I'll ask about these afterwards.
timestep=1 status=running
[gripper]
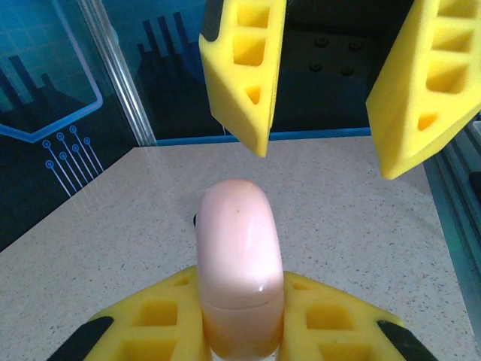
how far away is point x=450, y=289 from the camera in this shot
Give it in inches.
11.5 in

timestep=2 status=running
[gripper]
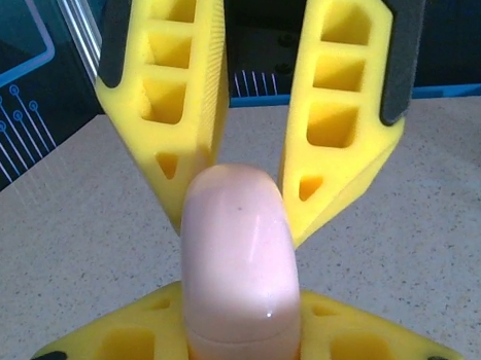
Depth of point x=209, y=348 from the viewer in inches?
2.4 in

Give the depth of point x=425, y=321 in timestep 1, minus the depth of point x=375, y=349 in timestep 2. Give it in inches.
8.1 in

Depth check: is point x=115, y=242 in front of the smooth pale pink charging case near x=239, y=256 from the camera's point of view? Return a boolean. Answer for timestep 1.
false

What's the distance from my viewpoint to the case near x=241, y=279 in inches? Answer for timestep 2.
2.4 in

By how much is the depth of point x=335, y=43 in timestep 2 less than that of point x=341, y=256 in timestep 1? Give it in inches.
10.6 in

